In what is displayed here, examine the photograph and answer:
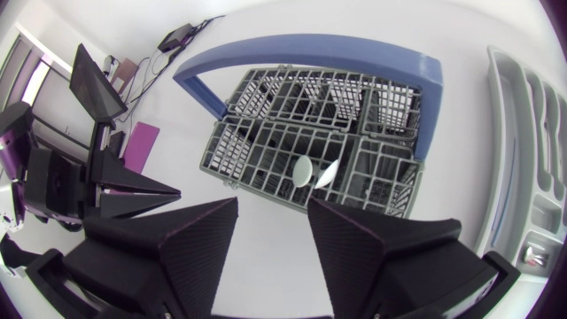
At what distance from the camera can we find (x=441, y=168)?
8.06 inches

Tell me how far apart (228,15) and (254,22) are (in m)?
0.26

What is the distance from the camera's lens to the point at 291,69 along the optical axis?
222mm

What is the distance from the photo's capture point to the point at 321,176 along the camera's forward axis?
14.9cm

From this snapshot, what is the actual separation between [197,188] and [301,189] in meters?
0.29

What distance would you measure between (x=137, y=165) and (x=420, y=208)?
714 millimetres

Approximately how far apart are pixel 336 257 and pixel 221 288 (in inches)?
11.59

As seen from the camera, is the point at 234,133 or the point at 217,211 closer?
the point at 217,211

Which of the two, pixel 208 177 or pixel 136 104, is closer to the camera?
pixel 208 177

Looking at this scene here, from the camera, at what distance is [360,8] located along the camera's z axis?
0.39 meters

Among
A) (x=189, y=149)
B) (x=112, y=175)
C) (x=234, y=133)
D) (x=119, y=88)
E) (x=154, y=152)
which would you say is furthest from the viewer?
(x=119, y=88)

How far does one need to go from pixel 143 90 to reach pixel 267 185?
943 millimetres

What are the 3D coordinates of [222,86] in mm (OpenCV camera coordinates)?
(-132, -159, 479)

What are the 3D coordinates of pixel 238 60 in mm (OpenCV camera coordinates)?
(-22, -52, 109)

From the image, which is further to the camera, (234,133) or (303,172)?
(234,133)

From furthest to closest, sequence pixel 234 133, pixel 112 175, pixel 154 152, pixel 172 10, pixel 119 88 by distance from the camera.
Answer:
1. pixel 119 88
2. pixel 172 10
3. pixel 154 152
4. pixel 234 133
5. pixel 112 175

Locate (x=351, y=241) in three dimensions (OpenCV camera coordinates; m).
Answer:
(0.028, 0.034, 0.066)

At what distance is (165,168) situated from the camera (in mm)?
458

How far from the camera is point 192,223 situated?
6.6cm

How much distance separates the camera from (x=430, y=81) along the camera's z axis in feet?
0.20

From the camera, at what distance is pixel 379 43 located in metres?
0.07

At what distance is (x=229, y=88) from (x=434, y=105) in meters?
0.46

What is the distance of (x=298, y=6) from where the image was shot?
0.51m
